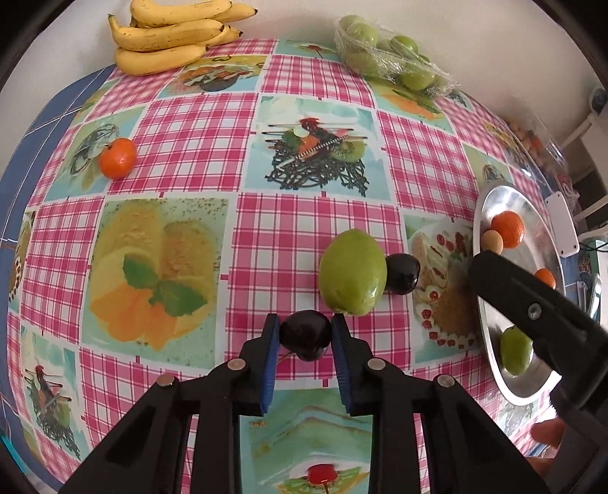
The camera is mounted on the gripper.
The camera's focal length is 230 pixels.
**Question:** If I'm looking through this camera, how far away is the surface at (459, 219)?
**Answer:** 18.3 centimeters

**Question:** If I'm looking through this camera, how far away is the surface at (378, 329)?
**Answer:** 14.4 centimeters

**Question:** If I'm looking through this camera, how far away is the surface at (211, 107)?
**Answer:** 17.8 centimeters

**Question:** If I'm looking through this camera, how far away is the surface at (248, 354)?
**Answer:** 8.2 centimeters

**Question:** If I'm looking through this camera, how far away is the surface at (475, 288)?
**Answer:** 7.6 centimeters

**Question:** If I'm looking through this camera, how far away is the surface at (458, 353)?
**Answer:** 14.6 centimeters

